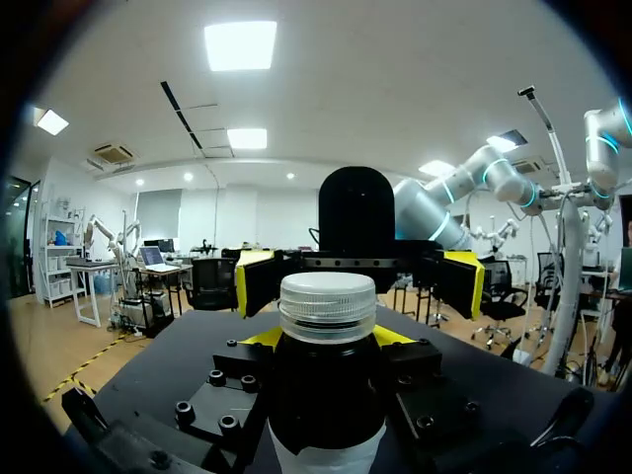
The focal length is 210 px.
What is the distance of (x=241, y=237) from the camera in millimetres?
3630

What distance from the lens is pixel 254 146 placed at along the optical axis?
2.483 m

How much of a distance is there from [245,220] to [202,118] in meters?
2.173

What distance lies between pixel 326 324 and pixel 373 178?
0.160 m

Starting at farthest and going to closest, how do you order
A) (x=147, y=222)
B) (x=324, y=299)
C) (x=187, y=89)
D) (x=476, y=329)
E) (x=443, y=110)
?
(x=147, y=222)
(x=476, y=329)
(x=443, y=110)
(x=187, y=89)
(x=324, y=299)

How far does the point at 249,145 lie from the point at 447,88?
7.918 ft

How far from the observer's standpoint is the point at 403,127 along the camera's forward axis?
79.81 inches

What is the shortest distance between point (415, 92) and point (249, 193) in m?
3.213

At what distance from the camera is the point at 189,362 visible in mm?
304

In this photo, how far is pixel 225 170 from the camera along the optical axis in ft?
9.716

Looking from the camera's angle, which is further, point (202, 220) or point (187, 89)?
point (202, 220)

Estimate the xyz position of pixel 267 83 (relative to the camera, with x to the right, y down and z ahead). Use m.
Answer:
(-0.483, -1.388, 1.365)

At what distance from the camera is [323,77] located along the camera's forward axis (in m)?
1.337

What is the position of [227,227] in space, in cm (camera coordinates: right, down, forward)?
(-177.1, -31.1, 360.0)

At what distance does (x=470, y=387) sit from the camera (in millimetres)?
214

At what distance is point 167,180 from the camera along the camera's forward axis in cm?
302.5

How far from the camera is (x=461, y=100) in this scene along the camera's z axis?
1320 millimetres

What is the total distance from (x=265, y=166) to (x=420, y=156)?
7.630ft

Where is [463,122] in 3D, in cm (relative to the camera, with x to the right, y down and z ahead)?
(158.1, -136.8, 166.5)

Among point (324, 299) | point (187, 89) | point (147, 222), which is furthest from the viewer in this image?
point (147, 222)

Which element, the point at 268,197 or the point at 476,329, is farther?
the point at 268,197

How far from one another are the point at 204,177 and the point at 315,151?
6.666 ft

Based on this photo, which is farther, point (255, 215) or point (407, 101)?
point (255, 215)
